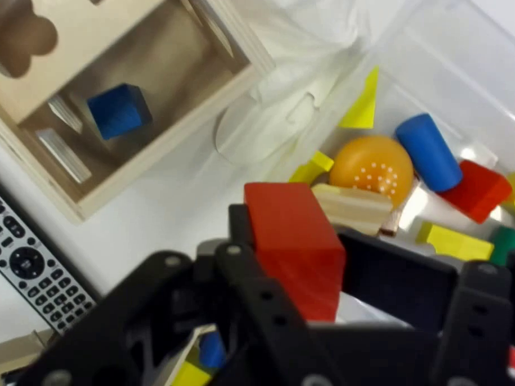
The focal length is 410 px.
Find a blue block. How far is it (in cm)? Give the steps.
Pixel: (115, 114)
Edge pixels: (110, 89), (129, 132)
Apparent size = sqrt((129 - 110)**2 + (132 - 89)**2) = 47 px
True size ~ 3.1 cm
Distance from the camera = focal length * true size / apparent size = 410 * 3.1 / 47 = 27.0 cm
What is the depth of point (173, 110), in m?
0.34
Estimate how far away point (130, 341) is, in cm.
9.0
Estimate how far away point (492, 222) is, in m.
0.38
